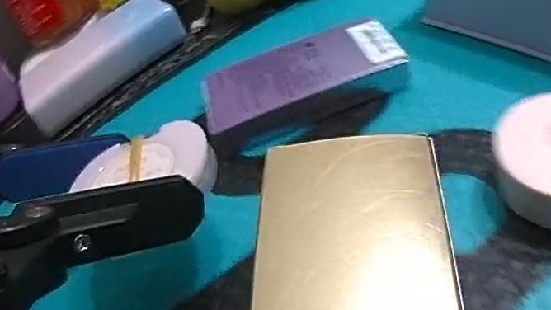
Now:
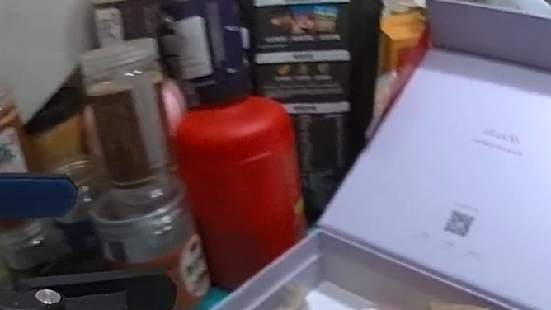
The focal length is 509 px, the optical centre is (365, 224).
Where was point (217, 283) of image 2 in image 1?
out of view
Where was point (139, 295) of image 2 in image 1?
moved
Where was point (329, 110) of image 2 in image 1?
out of view
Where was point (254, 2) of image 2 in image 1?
out of view
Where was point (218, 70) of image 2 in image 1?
out of view
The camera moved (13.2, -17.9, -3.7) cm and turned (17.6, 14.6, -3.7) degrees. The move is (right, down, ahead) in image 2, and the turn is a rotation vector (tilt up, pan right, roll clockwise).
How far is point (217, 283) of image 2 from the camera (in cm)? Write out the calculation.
Same point in image 1: out of view, so can't triangulate
Depth ≈ 44.5 cm
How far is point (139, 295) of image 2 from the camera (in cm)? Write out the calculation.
Same point in image 1: it moved, so can't triangulate
Depth ≈ 14.1 cm
